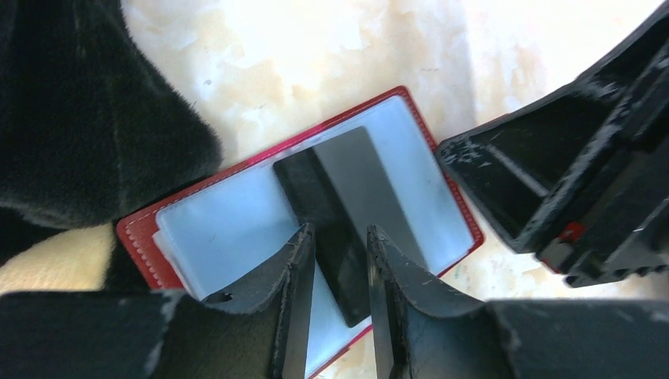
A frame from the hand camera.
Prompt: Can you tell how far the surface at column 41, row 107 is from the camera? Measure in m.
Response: around 0.097m

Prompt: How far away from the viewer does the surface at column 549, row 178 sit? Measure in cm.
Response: around 13.4cm

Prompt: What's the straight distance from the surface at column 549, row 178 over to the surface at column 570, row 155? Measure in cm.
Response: around 1.1cm

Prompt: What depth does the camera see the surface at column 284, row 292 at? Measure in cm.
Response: around 8.2cm

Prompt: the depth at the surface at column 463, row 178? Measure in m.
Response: around 0.170m

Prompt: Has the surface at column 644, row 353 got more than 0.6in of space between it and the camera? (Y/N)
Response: Y

